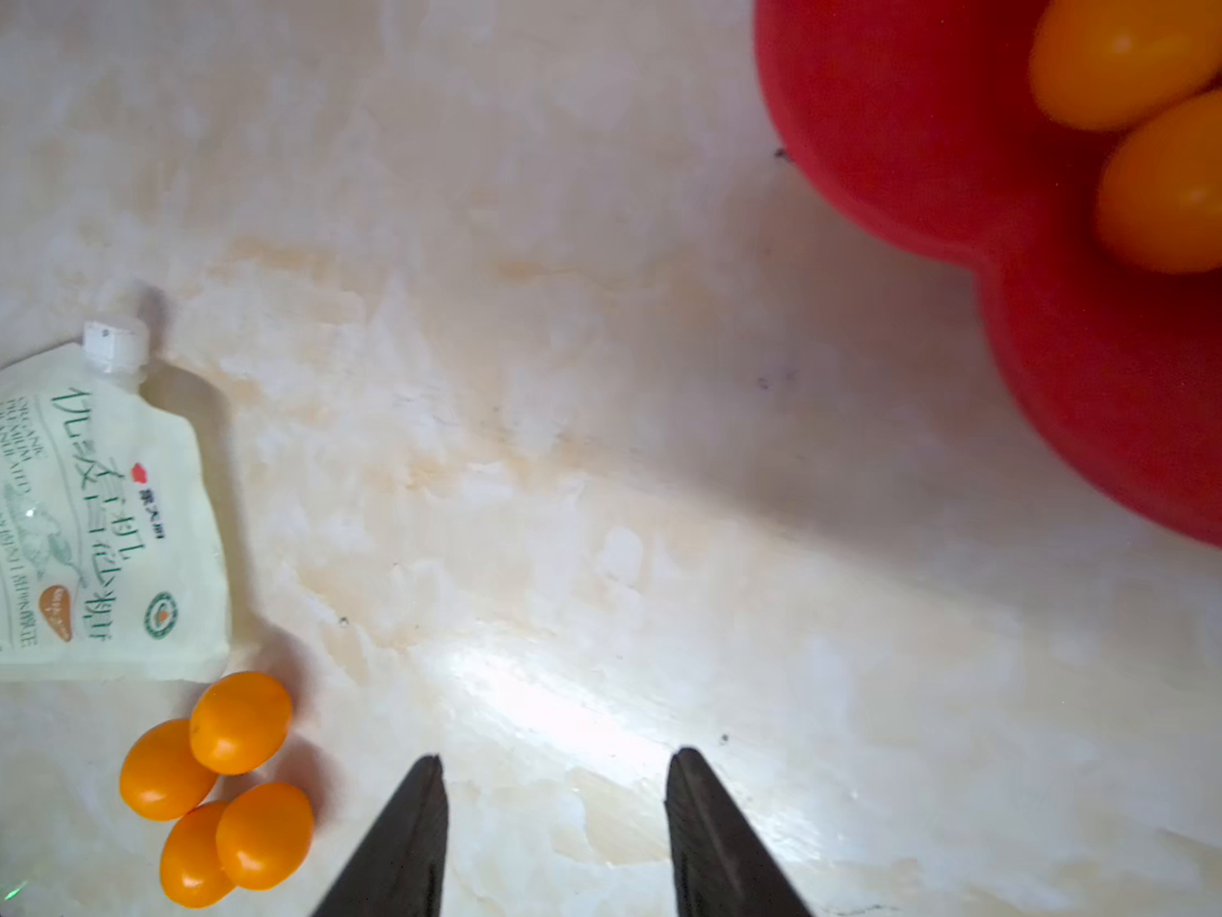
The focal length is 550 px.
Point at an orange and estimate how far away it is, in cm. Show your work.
Location: (241, 718)
Endpoints: (199, 698), (280, 747)
Apparent size = √((280 - 199)² + (747 - 698)²) = 95 px
Physical size ≈ 3.3 cm
Distance from the camera = focal length · physical size / apparent size = 550 · 3.3 / 95 = 19.1 cm
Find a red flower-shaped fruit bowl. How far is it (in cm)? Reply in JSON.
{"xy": [1185, 383], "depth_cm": 10.4}
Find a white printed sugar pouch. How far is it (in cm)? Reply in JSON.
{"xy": [29, 517], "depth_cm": 25.0}
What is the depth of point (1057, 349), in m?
0.10
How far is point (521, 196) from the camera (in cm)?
17.8
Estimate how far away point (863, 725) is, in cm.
15.4
